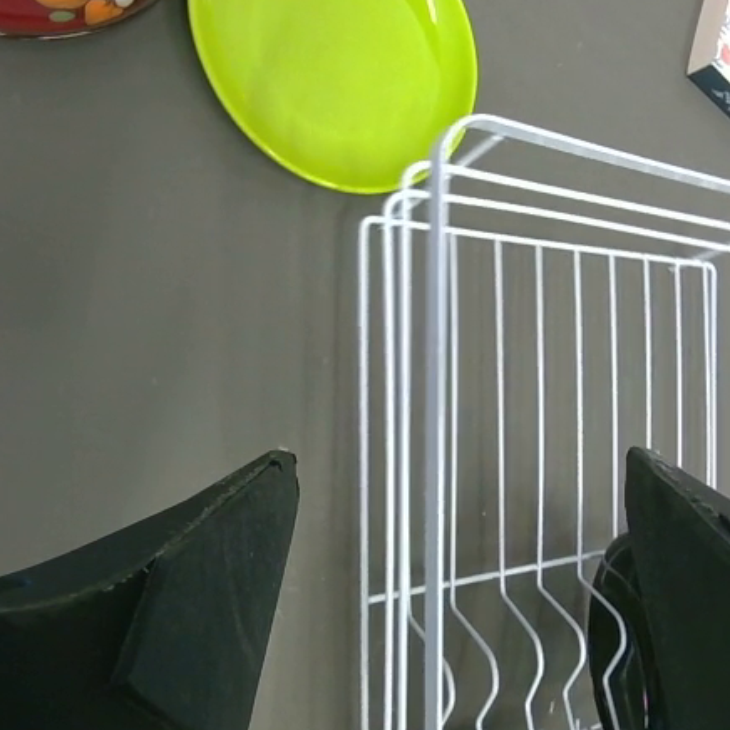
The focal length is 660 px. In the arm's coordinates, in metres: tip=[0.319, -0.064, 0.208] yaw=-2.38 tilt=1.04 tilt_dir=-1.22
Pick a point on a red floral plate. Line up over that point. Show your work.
Red floral plate: at (19, 7)
Where the gripper would land: (233, 437)
Error right in the image ≈ -0.088 m
Error up in the image ≈ 0.168 m
Image right, in the arm's axes = (cos(yaw), sin(yaw)) = (cos(-2.38), sin(-2.38)) = (-0.724, -0.690)
Image up, in the arm's axes = (-sin(yaw), cos(yaw)) = (0.690, -0.724)
Move = error right × image right + error up × image up = -0.088 × (-0.724, -0.690) + 0.168 × (0.690, -0.724) = (0.180, -0.061) m
New position = tip + move = (0.319, -0.064) + (0.180, -0.061) = (0.499, -0.125) m
Length of the move = √(0.180² + (-0.061)²) = 0.190 m
Already lined up (within 0.02 m)? 0.190 ≥ 0.02, so no
